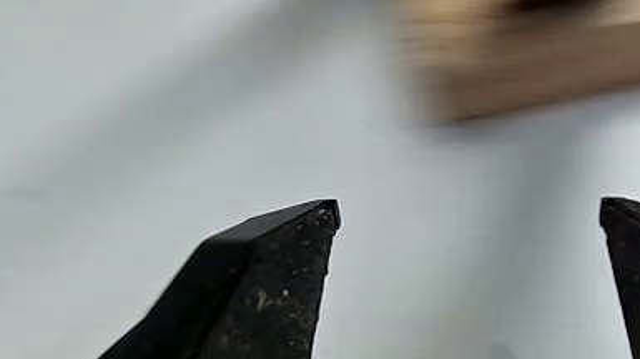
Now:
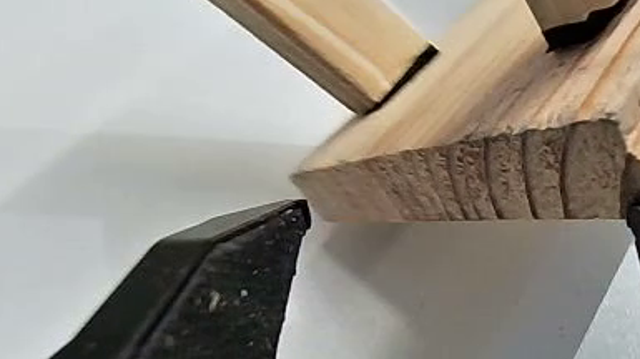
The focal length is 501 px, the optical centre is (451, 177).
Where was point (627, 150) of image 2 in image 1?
moved
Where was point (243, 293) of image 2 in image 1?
on the gripper
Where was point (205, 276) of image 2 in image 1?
on the gripper
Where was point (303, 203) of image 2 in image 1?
on the gripper
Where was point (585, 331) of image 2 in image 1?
out of view
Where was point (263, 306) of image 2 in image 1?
on the gripper
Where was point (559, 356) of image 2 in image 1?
out of view
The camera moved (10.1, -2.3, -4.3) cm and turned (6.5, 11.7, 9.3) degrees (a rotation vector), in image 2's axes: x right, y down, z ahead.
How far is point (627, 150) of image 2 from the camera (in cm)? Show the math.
Match in image 1: it moved, so can't triangulate
Estimated depth ~ 8.7 cm
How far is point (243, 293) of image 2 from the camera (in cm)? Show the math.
Match in image 1: it moves with the camera, so can't triangulate
Estimated depth ~ 7.5 cm
